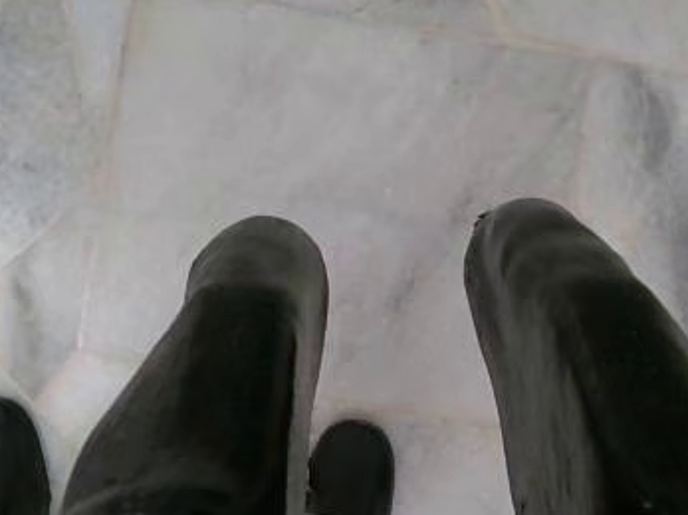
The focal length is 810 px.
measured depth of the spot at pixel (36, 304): 25.9 in.
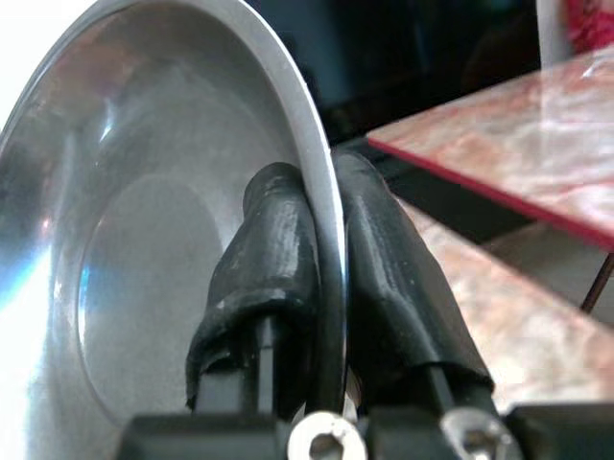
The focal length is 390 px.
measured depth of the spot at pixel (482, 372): 2.6 in.
